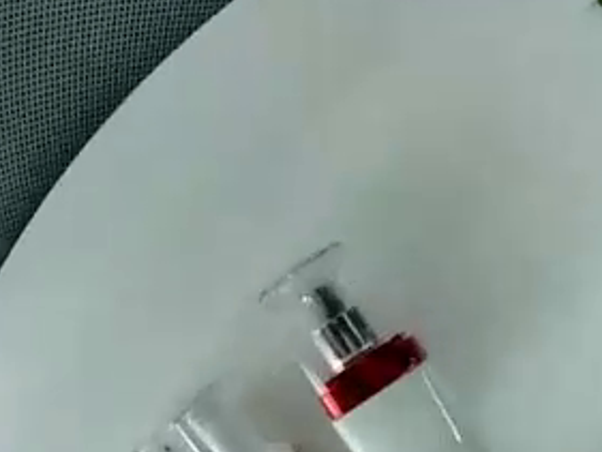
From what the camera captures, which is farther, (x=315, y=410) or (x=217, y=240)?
(x=217, y=240)

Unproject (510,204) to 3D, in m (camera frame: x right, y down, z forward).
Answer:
(0.082, -0.010, 0.165)

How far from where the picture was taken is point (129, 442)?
0.19 metres

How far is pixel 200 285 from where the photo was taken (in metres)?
0.19

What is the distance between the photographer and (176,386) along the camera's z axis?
18.8cm

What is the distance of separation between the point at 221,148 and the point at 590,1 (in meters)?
0.20

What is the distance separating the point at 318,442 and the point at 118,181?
15.5 centimetres

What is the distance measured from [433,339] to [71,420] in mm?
188

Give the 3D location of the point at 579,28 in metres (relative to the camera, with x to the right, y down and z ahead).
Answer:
(0.125, -0.101, 0.174)

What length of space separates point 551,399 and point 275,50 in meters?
0.20

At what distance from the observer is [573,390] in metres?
0.14

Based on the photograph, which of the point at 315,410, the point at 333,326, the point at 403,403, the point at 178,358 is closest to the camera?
the point at 403,403

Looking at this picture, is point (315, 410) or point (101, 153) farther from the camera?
point (101, 153)

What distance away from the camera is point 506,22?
18.3 cm

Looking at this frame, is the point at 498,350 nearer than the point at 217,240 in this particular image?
Yes

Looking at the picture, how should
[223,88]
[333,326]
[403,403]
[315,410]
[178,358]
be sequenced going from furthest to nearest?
[223,88] → [178,358] → [315,410] → [333,326] → [403,403]

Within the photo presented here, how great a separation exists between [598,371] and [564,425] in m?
0.03

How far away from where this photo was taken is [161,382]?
190 millimetres

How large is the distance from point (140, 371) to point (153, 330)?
0.80 inches

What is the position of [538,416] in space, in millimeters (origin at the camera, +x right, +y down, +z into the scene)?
(89, 73, 145)

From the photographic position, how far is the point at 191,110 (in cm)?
21.5

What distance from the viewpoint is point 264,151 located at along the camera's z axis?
198mm

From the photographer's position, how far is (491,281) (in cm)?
16.1
